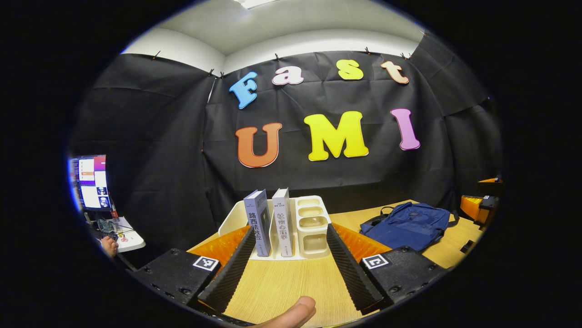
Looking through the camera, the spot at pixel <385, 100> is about 66.1 cm away.
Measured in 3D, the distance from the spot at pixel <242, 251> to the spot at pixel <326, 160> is 73.3 cm.
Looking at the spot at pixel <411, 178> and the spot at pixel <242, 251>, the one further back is the spot at pixel <411, 178>.
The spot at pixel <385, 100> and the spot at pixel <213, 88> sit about 128.9 cm from each other.
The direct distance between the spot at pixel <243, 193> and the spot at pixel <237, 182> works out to 8.7 cm.
